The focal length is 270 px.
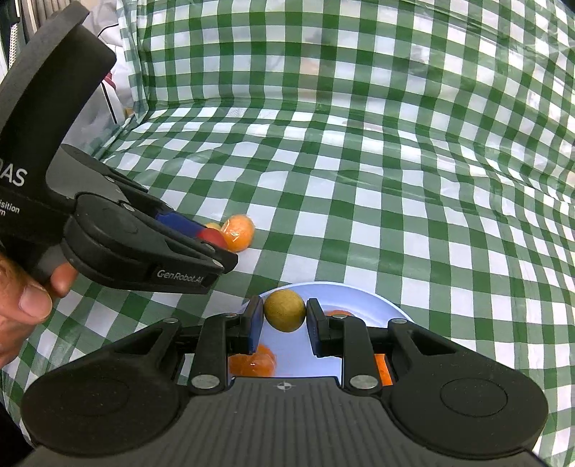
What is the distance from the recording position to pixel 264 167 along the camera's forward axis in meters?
0.36

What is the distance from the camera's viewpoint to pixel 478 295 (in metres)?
0.24

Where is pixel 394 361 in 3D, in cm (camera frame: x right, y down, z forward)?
(3.6, 4.1, 7.8)

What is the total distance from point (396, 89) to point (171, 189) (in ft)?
1.29

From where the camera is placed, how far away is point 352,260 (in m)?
0.27

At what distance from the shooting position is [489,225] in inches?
11.54

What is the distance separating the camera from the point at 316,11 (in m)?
0.32

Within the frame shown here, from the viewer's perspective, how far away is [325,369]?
0.670 feet

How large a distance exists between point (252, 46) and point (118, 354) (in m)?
0.49

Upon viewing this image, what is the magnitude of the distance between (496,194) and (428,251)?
19.5 cm

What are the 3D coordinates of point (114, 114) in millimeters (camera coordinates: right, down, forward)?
(-339, -250, 412)

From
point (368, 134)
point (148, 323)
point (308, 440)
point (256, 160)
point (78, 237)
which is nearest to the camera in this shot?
point (308, 440)

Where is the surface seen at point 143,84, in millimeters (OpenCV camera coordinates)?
(-280, -306, 410)

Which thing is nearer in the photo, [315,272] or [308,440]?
[308,440]

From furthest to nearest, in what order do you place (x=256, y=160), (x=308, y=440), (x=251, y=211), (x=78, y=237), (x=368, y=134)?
(x=368, y=134)
(x=256, y=160)
(x=251, y=211)
(x=78, y=237)
(x=308, y=440)

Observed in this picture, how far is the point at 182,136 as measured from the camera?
0.41m

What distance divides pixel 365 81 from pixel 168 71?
1.250ft

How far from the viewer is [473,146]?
391mm

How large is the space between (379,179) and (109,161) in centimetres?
42.2

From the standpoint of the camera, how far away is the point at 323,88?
1.357 ft

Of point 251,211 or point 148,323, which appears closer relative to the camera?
point 148,323

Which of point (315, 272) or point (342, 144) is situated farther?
point (342, 144)

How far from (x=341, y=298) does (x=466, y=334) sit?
146 mm
